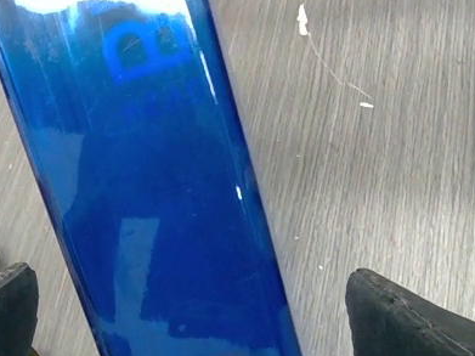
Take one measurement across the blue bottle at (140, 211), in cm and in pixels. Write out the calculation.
Physical size ≈ 6.0 cm
Endpoints: (57, 233), (256, 183)
Apparent size = sqrt((256 - 57)^2 + (233 - 183)^2) = 205 px
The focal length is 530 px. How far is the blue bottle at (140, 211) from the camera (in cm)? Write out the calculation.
Distance from the camera = focal length * physical size / apparent size = 530 * 6.0 / 205 = 15.5 cm
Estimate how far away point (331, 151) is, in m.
0.331
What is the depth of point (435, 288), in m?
0.278
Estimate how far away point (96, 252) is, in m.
0.154
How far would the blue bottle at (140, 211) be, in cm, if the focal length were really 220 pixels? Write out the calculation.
Distance from the camera = focal length * physical size / apparent size = 220 * 6.0 / 205 = 6.4 cm
